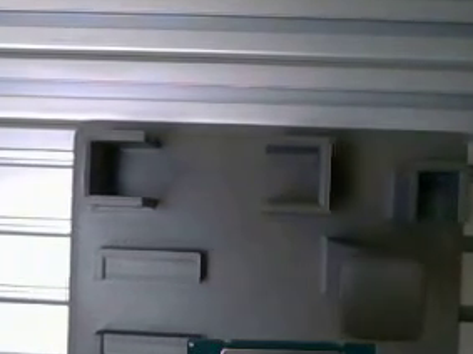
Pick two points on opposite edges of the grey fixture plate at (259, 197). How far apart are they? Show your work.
Real size ≈ 21.6 cm
Edge pixels: (71, 299), (457, 312)
Size in the image = √((457 − 71)² + (312 − 299)²) = 386 px
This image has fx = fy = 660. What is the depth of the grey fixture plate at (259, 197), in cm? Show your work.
Distance from the camera = focal length × real size / size in the image = 660 × 21.6 / 386 = 36.9 cm
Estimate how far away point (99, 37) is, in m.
0.38
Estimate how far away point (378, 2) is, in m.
0.37
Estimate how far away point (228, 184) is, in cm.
36.7
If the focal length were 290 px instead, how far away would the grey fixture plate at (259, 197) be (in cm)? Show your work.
Distance from the camera = focal length × real size / size in the image = 290 × 21.6 / 386 = 16.2 cm
